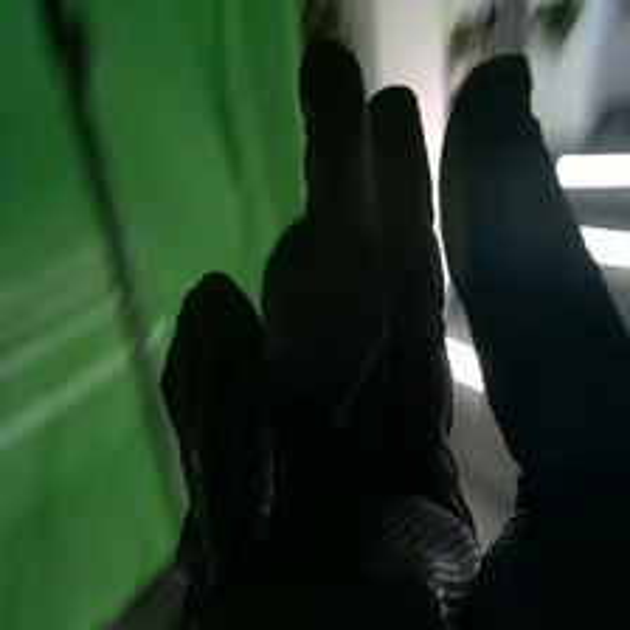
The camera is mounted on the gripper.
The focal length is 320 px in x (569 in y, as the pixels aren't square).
[request] Based on this photo, what's the distance between point (x=142, y=40) and point (x=122, y=181)?
(A) 13 cm (B) 58 cm (C) 122 cm (D) 28 cm
[reply] D
[request] Depth of point (x=122, y=592) from the viewer?
(A) 121 cm (B) 59 cm (C) 250 cm
[reply] A
[request] Tell me the distance from the viewpoint to point (x=60, y=358).
(A) 394 cm (B) 102 cm (C) 200 cm (D) 52 cm
[reply] B
[request] depth from camera for point (x=122, y=181)
(A) 183 cm (B) 312 cm (C) 107 cm
[reply] C
[request] Estimate the camera's range to point (x=142, y=40).
(A) 203 cm (B) 107 cm (C) 728 cm (D) 385 cm
[reply] B
[request] I want to know how far point (x=215, y=82) is from the camera.
(A) 123 cm (B) 201 cm
[reply] A
[request] Distance from camera to point (x=268, y=85): does it exceed 80 cm?
(A) Yes (B) No
[reply] A
